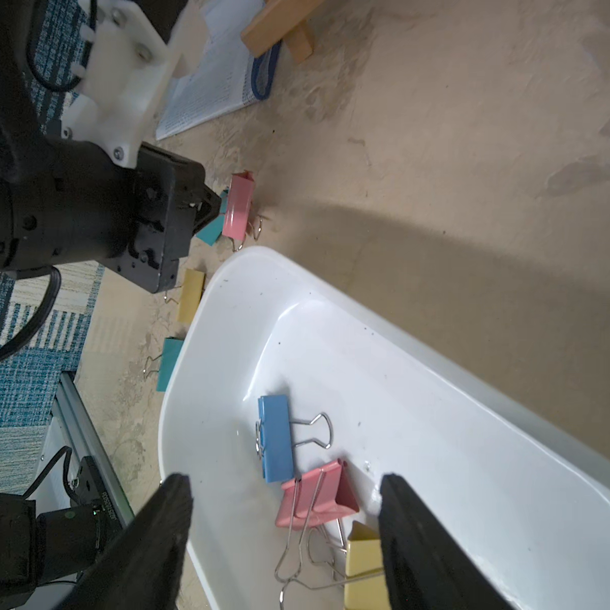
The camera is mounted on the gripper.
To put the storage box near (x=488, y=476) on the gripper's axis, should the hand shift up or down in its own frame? down
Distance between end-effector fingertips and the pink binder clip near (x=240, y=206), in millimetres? 240 mm
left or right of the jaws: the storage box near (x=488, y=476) right
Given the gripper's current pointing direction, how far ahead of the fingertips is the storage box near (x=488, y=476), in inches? 1.8 in
